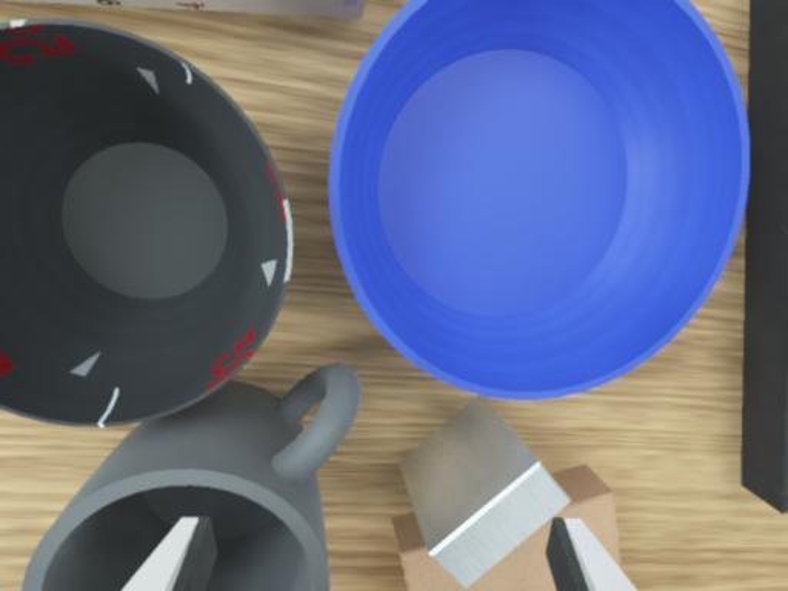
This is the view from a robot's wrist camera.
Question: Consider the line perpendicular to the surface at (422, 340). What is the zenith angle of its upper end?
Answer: 72 deg.

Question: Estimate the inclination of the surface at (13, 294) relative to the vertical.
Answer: 29 deg.

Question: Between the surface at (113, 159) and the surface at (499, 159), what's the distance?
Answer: 125 mm.

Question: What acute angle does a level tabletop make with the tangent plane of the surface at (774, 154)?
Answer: 90 deg.

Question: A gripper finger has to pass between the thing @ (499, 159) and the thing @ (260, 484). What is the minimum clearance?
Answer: 14 mm.

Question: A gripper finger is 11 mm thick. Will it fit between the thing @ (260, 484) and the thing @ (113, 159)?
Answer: No.

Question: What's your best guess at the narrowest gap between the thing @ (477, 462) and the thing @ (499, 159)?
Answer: 13 mm.

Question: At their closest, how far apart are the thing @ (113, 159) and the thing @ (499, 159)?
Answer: 11 mm.

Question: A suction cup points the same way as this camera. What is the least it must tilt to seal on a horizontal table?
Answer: 15 deg.

